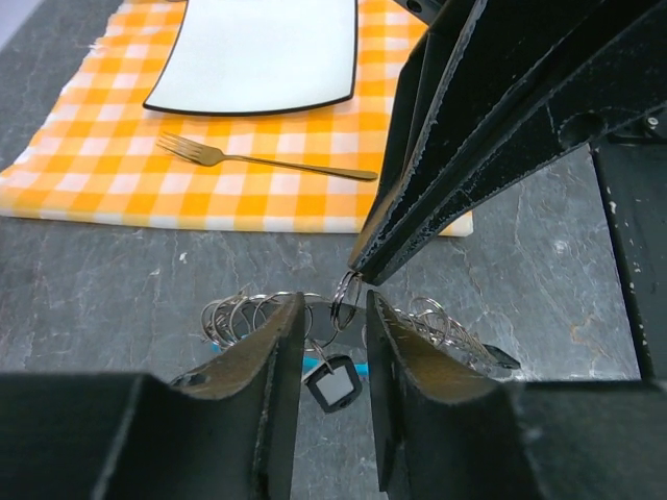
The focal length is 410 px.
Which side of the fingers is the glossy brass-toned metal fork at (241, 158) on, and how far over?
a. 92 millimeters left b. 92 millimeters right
a

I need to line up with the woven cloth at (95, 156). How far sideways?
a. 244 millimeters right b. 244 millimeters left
b

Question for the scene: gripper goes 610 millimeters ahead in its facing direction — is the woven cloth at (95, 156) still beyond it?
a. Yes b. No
b

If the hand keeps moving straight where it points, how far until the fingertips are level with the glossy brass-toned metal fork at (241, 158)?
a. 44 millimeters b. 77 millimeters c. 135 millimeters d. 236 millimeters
d

